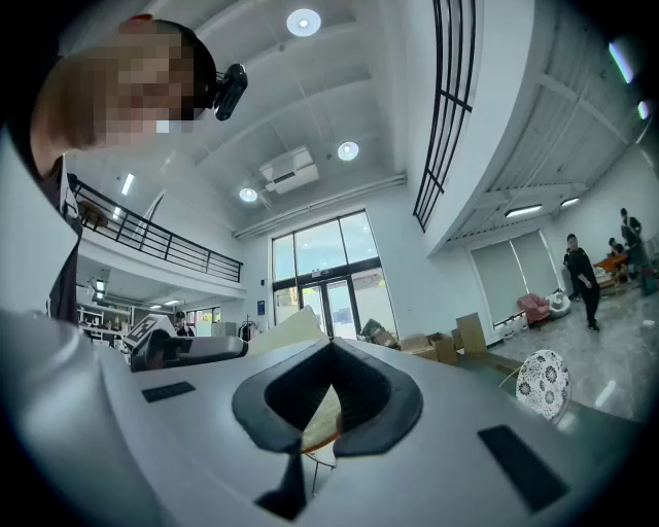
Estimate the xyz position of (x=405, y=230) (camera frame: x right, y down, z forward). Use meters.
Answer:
(2.072, -0.893, 3.978)

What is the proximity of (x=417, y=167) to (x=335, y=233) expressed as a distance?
116.46 inches

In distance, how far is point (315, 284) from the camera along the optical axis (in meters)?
4.561

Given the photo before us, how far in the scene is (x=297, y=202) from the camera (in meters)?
5.075

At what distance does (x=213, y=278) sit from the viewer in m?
3.911

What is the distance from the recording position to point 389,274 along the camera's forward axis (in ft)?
12.478

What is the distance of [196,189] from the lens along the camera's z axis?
12.470 ft

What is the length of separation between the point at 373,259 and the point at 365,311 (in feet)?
4.666

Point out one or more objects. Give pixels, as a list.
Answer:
- bread (293, 328)

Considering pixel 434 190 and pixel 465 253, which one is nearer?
pixel 434 190

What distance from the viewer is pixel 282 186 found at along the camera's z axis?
421.6cm

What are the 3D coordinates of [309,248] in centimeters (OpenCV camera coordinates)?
(-65.5, -45.5, 500.1)

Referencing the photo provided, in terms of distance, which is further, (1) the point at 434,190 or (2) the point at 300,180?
(2) the point at 300,180

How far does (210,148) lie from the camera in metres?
3.171

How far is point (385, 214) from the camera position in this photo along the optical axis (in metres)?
4.308

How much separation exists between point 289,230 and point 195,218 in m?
3.105

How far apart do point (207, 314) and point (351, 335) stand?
19.683ft

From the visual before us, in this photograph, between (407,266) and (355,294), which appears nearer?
(407,266)
